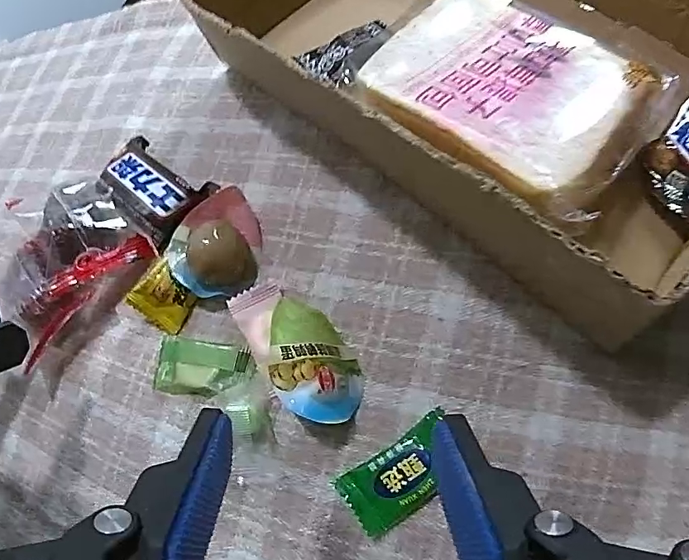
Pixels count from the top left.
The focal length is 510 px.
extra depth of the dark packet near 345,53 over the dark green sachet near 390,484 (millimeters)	60
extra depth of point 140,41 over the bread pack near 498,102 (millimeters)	138
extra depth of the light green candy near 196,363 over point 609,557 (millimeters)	138
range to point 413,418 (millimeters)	179
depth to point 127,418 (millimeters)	204
